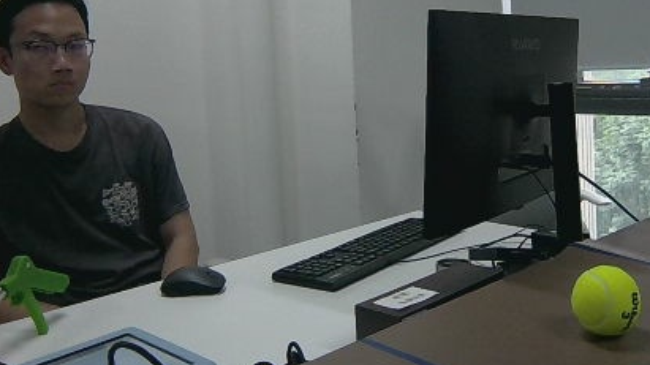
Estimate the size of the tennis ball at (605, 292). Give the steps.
Real size ≈ 6.7 cm
Edges: (605, 266), (605, 335)
Size in pixels = 335 − 266 = 69 px
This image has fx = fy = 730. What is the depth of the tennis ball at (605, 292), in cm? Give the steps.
Distance = focal length × real size ÷ size in pixels = 730 × 6.7 ÷ 69 = 70.9 cm
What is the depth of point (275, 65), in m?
2.549
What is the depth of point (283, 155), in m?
2.561
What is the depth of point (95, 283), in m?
1.547
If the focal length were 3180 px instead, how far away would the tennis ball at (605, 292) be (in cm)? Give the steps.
Distance = focal length × real size ÷ size in pixels = 3180 × 6.7 ÷ 69 = 308.8 cm
